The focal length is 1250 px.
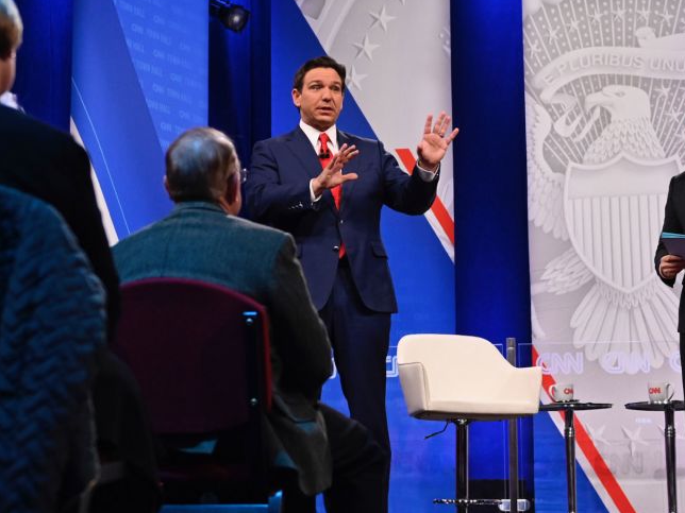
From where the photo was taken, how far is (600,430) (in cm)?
724

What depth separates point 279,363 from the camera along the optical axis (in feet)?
9.76

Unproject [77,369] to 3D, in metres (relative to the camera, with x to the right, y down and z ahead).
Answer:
(-0.34, 0.14, 1.59)

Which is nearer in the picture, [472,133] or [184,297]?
[184,297]

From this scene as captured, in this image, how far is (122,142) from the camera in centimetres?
700

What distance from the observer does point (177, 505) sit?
3.02 metres

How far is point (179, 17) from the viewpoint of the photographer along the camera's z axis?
7.52 m

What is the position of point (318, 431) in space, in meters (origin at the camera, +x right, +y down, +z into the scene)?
(-0.06, 0.42, 3.04)

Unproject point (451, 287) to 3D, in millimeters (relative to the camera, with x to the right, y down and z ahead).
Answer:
(658, 186, 7580)

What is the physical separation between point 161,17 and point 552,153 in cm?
246

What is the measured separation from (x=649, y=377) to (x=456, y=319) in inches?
45.3

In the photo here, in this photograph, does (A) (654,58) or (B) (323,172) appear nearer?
(B) (323,172)

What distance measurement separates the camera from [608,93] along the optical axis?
748 centimetres

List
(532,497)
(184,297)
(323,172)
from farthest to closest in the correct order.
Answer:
(532,497), (323,172), (184,297)

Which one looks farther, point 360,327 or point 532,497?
point 532,497

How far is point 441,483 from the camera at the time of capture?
7.35 m

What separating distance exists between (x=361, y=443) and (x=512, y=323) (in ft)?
13.8

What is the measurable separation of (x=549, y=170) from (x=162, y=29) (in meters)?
2.45

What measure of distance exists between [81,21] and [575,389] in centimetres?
349

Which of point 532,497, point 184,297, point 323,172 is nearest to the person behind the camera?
point 184,297

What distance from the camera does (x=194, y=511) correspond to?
2.98 meters

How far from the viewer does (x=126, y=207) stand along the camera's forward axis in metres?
6.98

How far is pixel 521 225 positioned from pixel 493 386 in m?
1.67
